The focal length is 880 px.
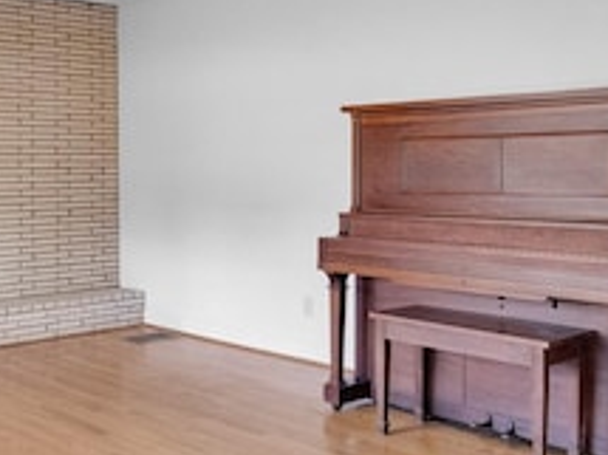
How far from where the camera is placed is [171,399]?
4.46 m

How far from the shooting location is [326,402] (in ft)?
14.6

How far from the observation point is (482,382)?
416 centimetres

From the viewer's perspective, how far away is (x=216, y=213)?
19.3 feet

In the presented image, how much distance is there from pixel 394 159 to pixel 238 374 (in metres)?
1.55

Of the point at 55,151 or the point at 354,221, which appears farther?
the point at 55,151

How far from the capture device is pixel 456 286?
3896 millimetres

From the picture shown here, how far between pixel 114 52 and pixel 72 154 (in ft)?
2.90

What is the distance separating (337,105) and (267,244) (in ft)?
3.29

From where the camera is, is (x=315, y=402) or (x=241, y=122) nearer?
(x=315, y=402)

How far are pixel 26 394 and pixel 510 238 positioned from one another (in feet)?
8.20

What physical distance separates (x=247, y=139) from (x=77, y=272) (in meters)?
1.78

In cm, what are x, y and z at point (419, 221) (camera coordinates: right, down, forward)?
(49, -3, 408)

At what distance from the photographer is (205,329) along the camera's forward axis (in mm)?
6010

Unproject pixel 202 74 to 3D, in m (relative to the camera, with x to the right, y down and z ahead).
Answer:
(-0.71, -1.05, 5.95)

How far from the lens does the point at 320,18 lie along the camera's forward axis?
17.2 feet

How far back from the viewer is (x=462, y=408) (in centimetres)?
422

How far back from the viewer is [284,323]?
217 inches

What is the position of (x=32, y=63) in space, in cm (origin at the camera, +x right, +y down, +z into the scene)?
(-196, -118, 605)

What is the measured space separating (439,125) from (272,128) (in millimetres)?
1502
